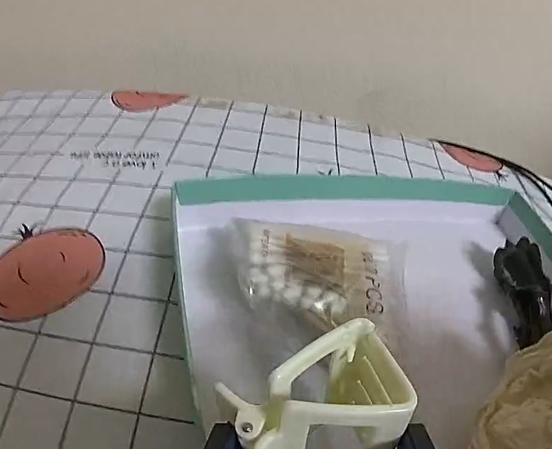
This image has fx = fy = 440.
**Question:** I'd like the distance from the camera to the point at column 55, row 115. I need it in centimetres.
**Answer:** 32.7

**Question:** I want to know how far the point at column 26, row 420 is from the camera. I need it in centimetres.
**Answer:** 14.2

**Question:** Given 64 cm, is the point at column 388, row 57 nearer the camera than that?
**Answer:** yep

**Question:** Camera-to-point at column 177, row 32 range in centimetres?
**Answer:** 36.4

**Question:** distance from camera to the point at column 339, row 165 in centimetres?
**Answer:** 31.1

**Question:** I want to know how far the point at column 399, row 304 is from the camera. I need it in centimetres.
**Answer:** 18.0

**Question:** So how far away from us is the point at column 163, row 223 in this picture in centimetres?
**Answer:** 23.9

